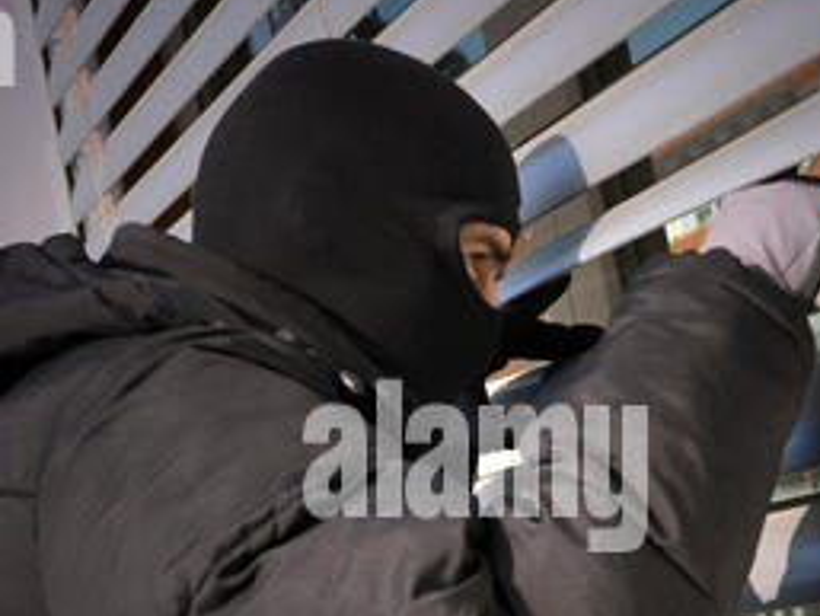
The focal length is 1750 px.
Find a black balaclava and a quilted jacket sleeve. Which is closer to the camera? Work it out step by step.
Black balaclava: pixel (365, 202), depth ≈ 118.7 cm
Quilted jacket sleeve: pixel (416, 598), depth ≈ 88.8 cm
Depths: 88.8 < 118.7
Closer to the camera: quilted jacket sleeve
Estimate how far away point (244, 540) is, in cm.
90.5
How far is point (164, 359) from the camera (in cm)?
98.6
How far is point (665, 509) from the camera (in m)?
0.954
